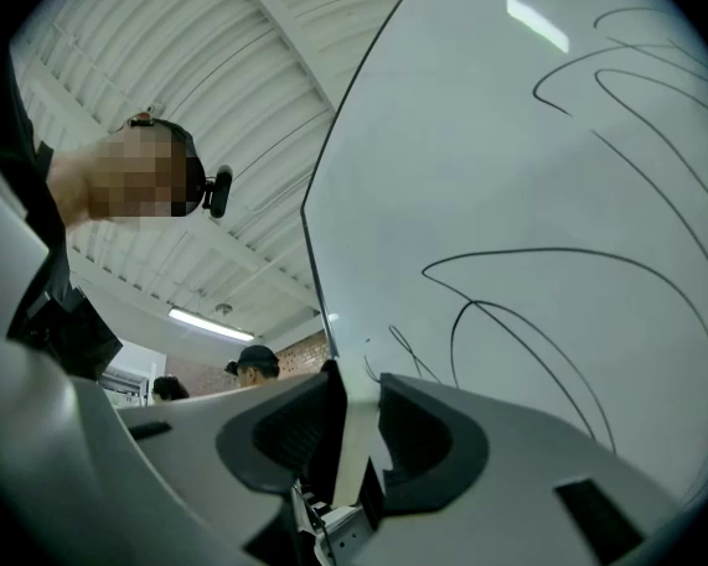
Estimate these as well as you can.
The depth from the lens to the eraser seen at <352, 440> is 3.6 inches.
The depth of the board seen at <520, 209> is 3.2 inches.
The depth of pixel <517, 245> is 3.3 inches.
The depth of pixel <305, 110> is 43.3 inches.
